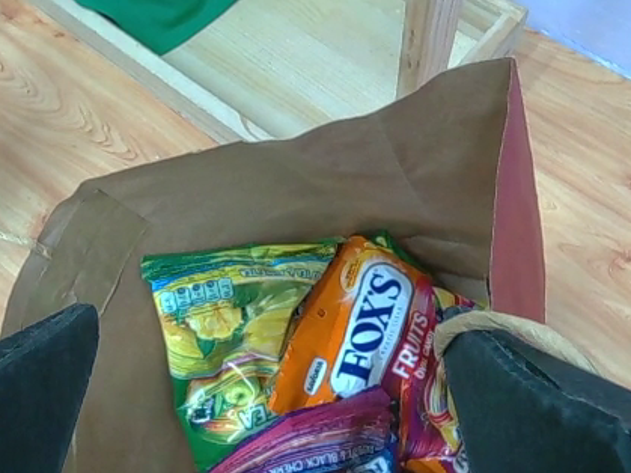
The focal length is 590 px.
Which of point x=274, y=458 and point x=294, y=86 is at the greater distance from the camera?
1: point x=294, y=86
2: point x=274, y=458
1
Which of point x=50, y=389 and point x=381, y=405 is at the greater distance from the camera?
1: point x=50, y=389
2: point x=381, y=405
2
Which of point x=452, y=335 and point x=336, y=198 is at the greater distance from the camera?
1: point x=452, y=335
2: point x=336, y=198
2
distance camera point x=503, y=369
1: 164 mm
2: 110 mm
2
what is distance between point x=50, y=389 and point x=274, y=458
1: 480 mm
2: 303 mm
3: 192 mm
3
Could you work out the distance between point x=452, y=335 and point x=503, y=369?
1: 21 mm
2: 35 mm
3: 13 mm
2
